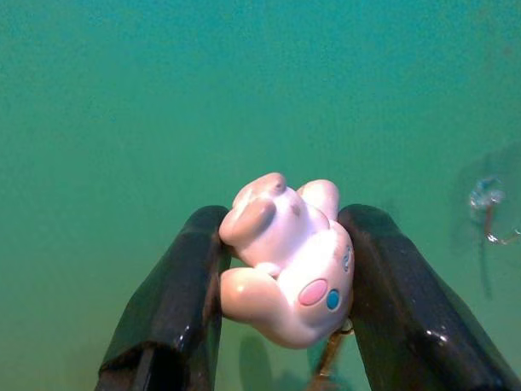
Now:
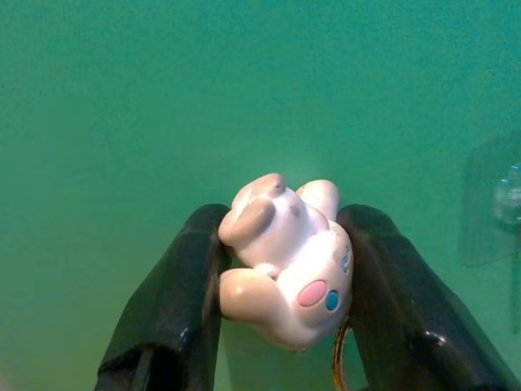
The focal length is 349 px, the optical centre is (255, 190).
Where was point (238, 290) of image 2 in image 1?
moved
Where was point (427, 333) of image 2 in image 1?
on the gripper
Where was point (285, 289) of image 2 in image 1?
moved
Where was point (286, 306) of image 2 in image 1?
moved
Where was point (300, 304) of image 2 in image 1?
moved
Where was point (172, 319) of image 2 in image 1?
on the gripper
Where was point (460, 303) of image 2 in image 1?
on the gripper
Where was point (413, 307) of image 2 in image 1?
on the gripper
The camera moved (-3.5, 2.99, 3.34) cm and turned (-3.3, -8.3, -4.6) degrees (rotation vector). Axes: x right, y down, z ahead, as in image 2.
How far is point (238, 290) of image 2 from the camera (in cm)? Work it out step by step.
Match in image 1: it moved, so can't triangulate
Estimated depth ≈ 7.2 cm
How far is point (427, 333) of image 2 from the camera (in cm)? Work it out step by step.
Match in image 1: it moves with the camera, so can't triangulate
Estimated depth ≈ 5.7 cm
